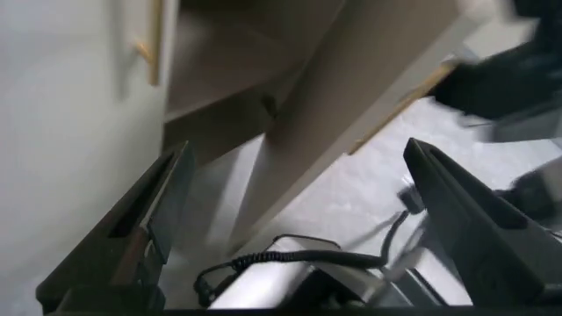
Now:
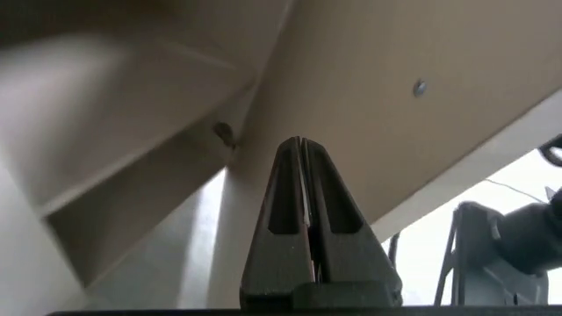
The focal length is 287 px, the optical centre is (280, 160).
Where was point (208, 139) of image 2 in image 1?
[256, 107]
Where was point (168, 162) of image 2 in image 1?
[222, 120]
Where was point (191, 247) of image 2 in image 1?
[227, 191]
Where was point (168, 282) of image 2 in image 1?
[205, 211]
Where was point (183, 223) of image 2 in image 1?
[223, 171]
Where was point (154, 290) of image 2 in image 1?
[195, 214]
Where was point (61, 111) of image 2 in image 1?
[174, 62]
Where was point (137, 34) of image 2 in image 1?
[224, 17]
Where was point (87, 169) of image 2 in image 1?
[187, 102]
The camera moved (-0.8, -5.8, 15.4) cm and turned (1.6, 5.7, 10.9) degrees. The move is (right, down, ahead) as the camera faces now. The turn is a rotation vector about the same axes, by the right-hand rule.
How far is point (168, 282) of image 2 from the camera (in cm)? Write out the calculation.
Match in image 1: (205, 211)
Lens distortion: small
Corrected for the turn = (205, 211) rotated by (-1.6, -5.7, -10.9) degrees = (186, 237)
Disparity in y = 237 − 282 = -45 px
Pixels from centre = 237 − 160 = 77 px
Depth = (focal length × move down − pixels from centre × move ahead) ÷ disparity = (287 × (-5.8) − 77 × 15.4) ÷ (-45) = (-1664.6 − 1185.8) ÷ (-45) = -2850.4 ÷ (-45) = 63.3 cm
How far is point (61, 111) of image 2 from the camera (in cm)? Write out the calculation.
Match in image 1: (174, 62)
Lens distortion: small
Corrected for the turn = (174, 62) rotated by (-1.6, -5.7, -10.9) degrees = (125, 92)
Disparity in x = 125 − 61 = 64 px
Pixels from centre = 125 − 280 = -155 px
Depth = (focal length × move right − pixels from centre × move ahead) ÷ disparity = (287 × (-0.8) − (-155) × 15.4) ÷ 64 = (-229.6 − (-2387)) ÷ 64 = 2157.4 ÷ 64 = 33.7 cm
